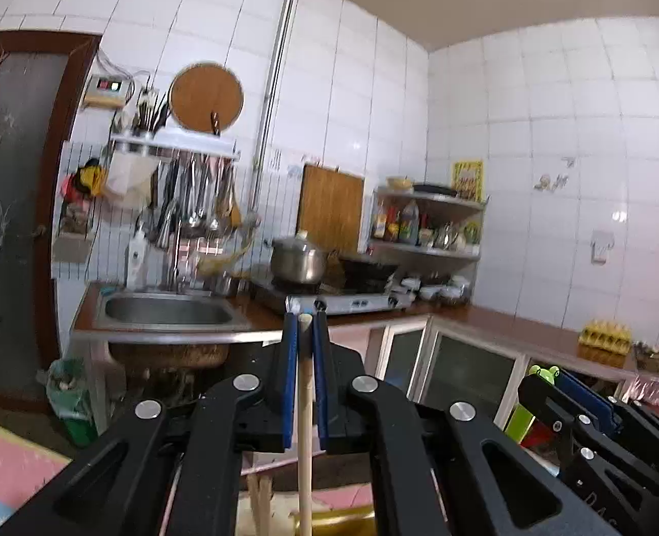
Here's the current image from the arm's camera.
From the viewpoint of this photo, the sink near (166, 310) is 100.0 centimetres away.
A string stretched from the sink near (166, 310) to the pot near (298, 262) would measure 54.7 centimetres.
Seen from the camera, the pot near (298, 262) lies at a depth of 125.3 centimetres.
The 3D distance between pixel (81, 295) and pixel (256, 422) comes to 145.8 centimetres.
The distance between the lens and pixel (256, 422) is 7.3 centimetres.
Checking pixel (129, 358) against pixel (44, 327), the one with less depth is pixel (129, 358).
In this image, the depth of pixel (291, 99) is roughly 151.3 centimetres.
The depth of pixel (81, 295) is 106.7 centimetres.
